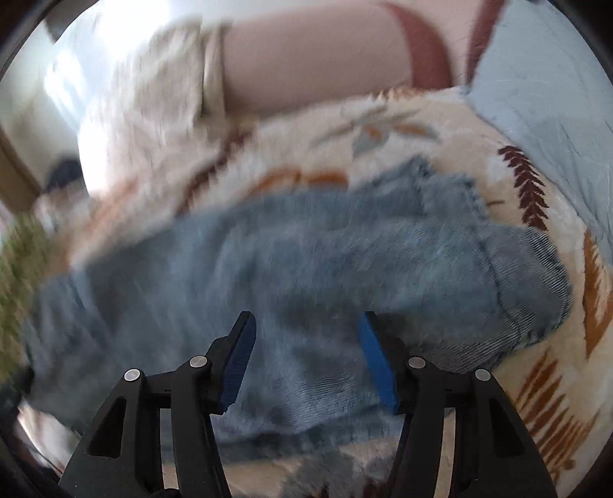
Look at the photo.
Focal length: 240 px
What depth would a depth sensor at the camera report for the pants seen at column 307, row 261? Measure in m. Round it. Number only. 0.15
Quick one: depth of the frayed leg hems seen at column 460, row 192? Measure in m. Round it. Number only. 0.15
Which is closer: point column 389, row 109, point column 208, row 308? point column 208, row 308
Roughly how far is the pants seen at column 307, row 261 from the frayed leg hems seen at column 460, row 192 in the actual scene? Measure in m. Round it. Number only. 0.13
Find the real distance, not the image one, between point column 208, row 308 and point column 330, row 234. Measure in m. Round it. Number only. 0.10
